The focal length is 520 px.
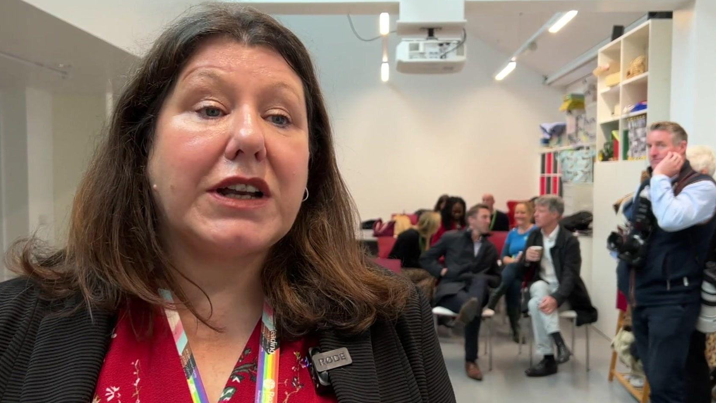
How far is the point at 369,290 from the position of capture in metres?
0.99

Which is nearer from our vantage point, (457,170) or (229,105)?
(229,105)

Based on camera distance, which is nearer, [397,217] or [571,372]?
[571,372]

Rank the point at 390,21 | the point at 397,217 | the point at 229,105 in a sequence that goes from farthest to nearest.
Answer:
the point at 390,21 → the point at 397,217 → the point at 229,105

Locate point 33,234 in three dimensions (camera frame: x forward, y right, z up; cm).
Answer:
(105, -65, -7)

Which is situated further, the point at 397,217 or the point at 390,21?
the point at 390,21

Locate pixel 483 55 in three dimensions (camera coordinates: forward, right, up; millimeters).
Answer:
(8911, 2125, 2469)

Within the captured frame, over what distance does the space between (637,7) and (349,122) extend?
5642mm

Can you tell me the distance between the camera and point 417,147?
8.96 metres

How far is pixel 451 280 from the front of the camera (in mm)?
4240

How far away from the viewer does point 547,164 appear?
27.5 feet

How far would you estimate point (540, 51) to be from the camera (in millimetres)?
7713

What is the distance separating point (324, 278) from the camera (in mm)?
1012

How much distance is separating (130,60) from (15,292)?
0.56 meters

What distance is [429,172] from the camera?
354 inches

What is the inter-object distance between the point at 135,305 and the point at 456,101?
8.53 meters

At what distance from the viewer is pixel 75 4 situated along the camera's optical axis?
2433 millimetres

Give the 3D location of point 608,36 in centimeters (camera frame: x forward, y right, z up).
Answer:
(628, 298, 196)

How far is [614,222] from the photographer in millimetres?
4415

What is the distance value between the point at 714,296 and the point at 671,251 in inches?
10.4

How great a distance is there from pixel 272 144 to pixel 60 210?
3.86 metres

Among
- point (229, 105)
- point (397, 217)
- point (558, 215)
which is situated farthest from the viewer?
point (397, 217)

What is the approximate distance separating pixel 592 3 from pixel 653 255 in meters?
2.05
